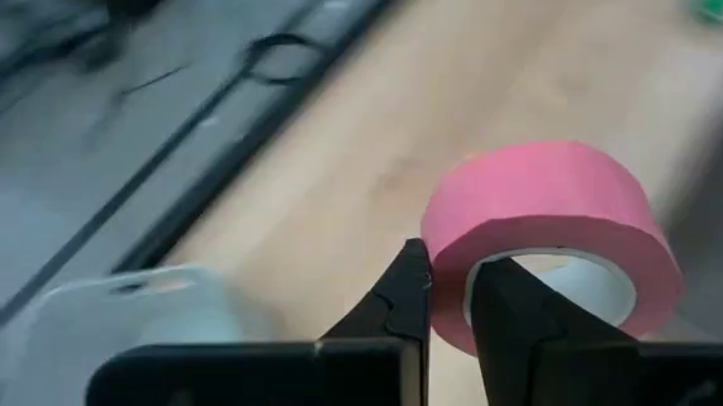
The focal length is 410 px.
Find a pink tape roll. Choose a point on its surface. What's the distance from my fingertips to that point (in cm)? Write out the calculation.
Where the fingertips would meet: at (446, 254), depth: about 11.0 cm
Pink tape roll: at (541, 197), depth: about 8.8 cm
Forward = object depth - fingertip depth = 8.8 - 11.0 = -2.2 cm
Right of the fingertips: about 1.8 cm
Down from the fingertips: about -1.6 cm
Straight-line distance = sqrt(forward^2 + right^2 + down^2) = sqrt((-2.2)^2 + 1.8^2 + (-1.6)^2) = 3.3 cm
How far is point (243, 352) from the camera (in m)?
0.035
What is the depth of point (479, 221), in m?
0.088
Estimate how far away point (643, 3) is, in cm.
35.6
